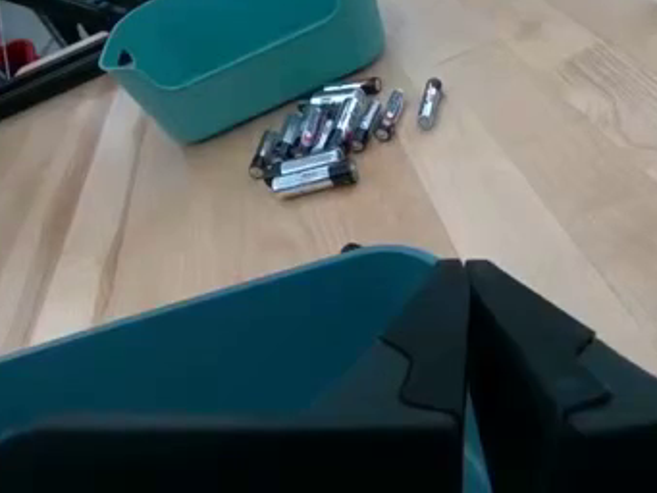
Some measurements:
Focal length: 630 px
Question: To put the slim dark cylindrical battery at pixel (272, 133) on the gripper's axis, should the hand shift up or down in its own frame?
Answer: down

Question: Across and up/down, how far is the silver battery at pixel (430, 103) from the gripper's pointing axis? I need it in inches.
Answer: right by 0.1 / down by 1.5

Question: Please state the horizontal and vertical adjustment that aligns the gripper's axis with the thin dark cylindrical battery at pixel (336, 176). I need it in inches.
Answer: left by 2.0 / down by 2.8

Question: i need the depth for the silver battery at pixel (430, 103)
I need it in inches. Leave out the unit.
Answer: 15.2

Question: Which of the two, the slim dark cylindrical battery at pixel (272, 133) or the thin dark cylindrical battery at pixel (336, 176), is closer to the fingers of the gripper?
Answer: thin dark cylindrical battery

